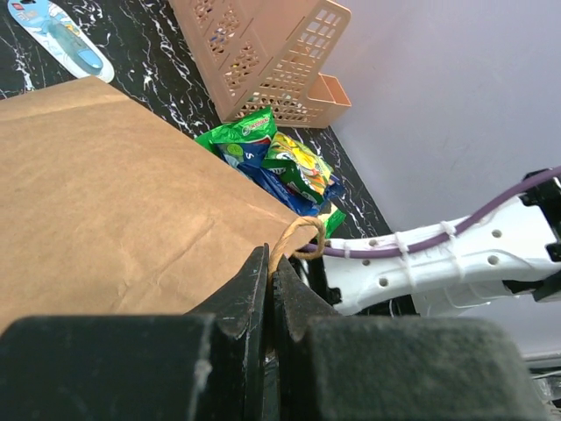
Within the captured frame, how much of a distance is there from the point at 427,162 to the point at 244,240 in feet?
2.189

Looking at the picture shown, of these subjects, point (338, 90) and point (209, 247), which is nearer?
point (209, 247)

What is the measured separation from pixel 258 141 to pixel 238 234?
0.418m

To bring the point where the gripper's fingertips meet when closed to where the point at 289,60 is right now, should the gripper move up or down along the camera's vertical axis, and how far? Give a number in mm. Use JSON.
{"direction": "up", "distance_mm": 262}

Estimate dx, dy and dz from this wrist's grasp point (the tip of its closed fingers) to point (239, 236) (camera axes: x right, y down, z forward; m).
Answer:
(-0.022, -0.003, 0.091)

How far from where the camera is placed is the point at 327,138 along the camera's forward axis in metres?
0.843

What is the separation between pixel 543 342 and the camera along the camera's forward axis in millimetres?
709

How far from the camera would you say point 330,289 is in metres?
0.288

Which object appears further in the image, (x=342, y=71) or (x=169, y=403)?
(x=342, y=71)

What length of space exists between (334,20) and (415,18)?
34.6 cm

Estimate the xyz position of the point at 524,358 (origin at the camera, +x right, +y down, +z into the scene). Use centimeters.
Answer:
(53.7, 31.1, 72.7)

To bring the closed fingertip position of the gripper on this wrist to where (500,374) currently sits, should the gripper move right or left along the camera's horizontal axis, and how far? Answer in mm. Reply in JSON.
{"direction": "right", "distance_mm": 21}

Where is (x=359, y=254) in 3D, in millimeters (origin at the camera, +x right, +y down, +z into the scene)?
(72, 35, 291)

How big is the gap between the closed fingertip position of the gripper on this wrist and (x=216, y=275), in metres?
0.078

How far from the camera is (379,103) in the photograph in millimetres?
821

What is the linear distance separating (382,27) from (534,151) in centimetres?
41.8

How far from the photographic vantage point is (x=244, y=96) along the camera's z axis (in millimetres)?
589

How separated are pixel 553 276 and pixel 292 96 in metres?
0.507

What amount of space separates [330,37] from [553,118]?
437mm

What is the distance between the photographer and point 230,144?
587mm

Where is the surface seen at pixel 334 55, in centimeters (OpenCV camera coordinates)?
(15.4, -40.3, 87.4)

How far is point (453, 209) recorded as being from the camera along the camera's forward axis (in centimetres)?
76.6

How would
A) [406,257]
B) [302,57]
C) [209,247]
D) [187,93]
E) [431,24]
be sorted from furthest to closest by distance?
[431,24], [187,93], [302,57], [406,257], [209,247]

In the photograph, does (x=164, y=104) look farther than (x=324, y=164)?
No

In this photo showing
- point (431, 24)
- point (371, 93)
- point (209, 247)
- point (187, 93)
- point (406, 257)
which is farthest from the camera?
point (371, 93)

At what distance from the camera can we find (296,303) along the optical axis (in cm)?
8.5

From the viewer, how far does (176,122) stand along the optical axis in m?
0.570
